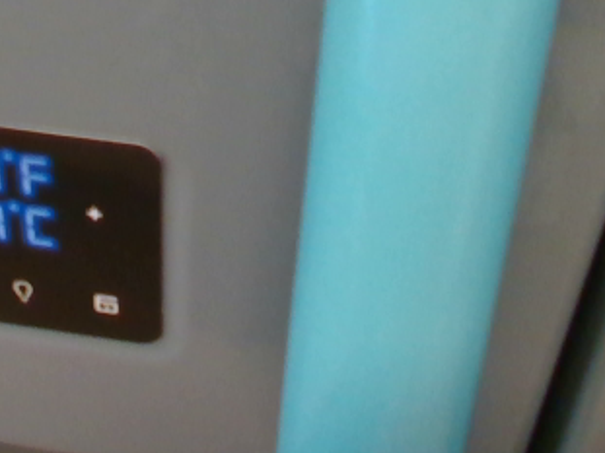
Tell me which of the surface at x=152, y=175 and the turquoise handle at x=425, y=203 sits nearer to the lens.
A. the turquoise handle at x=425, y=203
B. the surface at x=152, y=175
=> A
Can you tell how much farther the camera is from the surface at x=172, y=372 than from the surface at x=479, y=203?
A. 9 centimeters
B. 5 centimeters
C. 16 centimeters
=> B
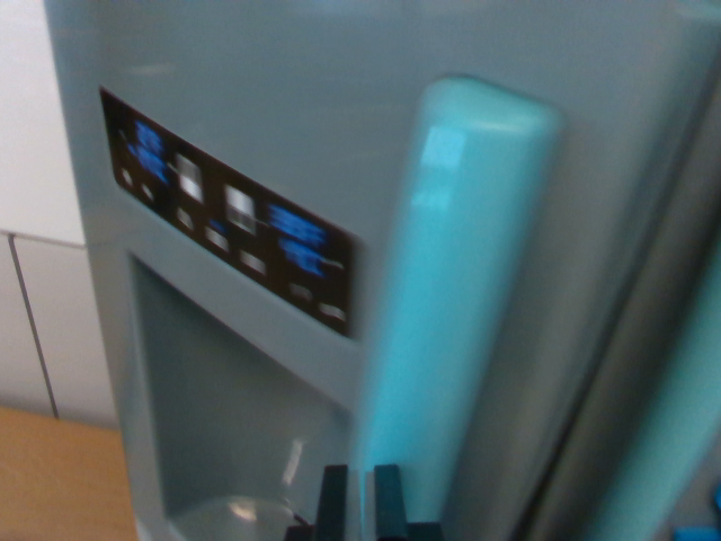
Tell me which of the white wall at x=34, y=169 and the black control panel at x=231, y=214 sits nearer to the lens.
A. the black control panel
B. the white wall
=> A
